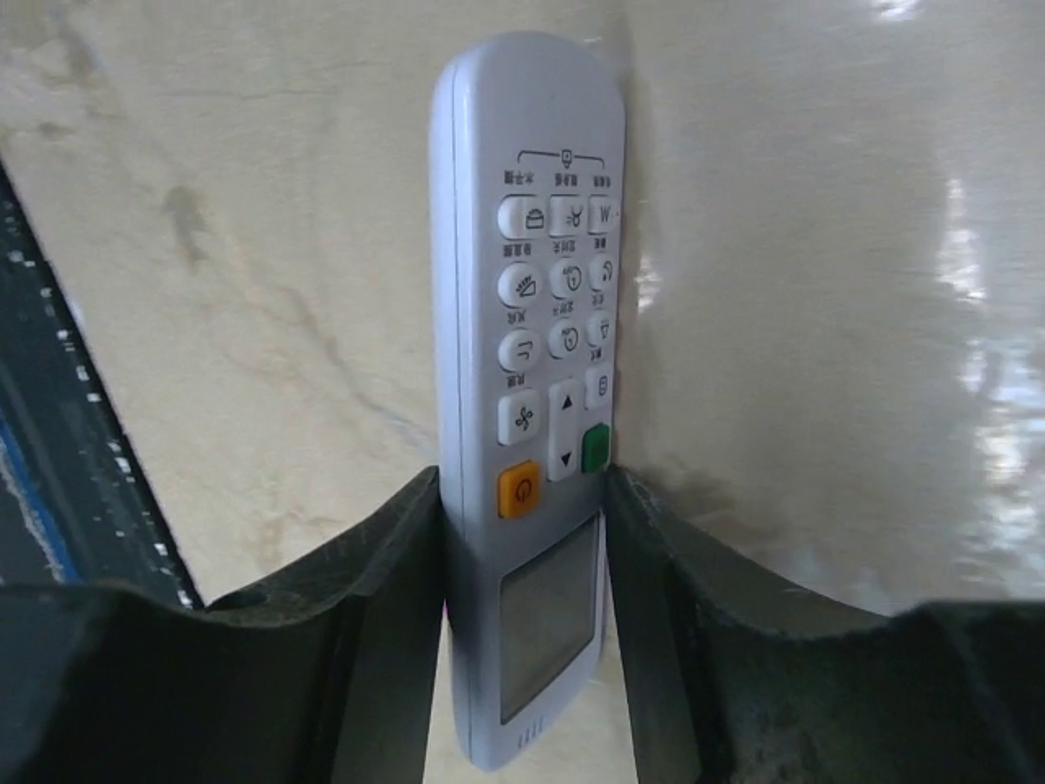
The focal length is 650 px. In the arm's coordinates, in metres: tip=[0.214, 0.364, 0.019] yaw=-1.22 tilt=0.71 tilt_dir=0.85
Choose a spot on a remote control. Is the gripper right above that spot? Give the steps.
Remote control: pixel (528, 113)
Going straight down, the gripper lands at: (529, 479)
Gap right in the picture ≈ 0.009 m
Gap up in the picture ≈ 0.076 m
Picture right, in the arm's axes = (cos(yaw), sin(yaw)) = (cos(-1.22), sin(-1.22)) = (0.344, -0.939)
Picture up, in the arm's axes = (-sin(yaw), cos(yaw)) = (0.939, 0.344)
Move = gap right × picture right + gap up × picture up = 0.009 × (0.344, -0.939) + 0.076 × (0.939, 0.344) = (0.074, 0.018) m
Goal = tip + move = (0.214, 0.364) + (0.074, 0.018) = (0.288, 0.382) m
Length of the move = √(0.074² + 0.018²) = 0.076 m
Lined up (within 0.02 m)? 0.076 ≥ 0.02, so no
